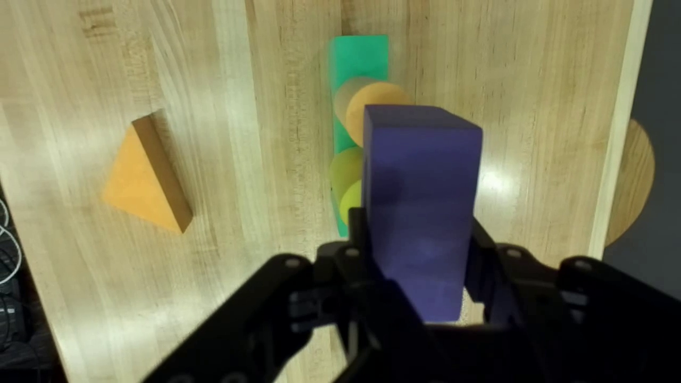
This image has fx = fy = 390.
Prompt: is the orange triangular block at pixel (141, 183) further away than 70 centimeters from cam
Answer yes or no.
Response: no

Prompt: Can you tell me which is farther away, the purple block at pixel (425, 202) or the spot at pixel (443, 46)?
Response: spot at pixel (443, 46)

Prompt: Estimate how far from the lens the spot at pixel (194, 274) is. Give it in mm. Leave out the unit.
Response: 401

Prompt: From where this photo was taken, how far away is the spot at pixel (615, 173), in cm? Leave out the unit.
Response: 41.4

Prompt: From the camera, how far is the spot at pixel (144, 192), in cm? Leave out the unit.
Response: 32.9

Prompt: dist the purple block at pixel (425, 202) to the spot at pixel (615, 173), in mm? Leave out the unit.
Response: 378

